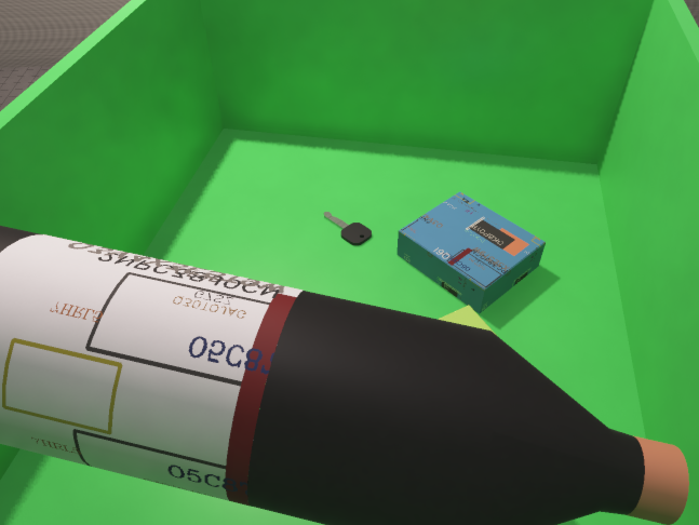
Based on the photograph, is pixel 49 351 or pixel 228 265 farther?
pixel 228 265

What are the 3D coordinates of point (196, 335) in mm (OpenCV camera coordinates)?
(-54, 26, 207)

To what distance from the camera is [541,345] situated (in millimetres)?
414

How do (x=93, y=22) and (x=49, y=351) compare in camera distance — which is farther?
(x=93, y=22)

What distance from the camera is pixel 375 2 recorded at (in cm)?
49.9

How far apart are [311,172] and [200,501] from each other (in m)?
0.32

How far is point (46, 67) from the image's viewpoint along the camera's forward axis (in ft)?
2.40

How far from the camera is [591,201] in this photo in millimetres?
526

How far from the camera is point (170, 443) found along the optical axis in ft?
0.67

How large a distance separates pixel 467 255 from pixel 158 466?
0.29m

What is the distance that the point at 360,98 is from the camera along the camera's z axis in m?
0.56

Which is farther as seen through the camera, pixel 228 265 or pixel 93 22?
pixel 93 22

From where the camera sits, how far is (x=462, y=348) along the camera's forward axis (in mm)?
213

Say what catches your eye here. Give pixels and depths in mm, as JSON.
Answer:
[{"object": "box", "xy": [470, 251], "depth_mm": 442}, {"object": "key", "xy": [351, 230], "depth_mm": 497}, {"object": "bottle", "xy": [261, 393], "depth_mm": 199}]

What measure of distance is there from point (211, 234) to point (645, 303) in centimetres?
33.7

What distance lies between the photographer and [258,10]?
0.52 metres

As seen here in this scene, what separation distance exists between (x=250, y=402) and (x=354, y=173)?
387 mm

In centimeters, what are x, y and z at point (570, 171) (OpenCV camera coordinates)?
(21.0, -8.7, 55.9)
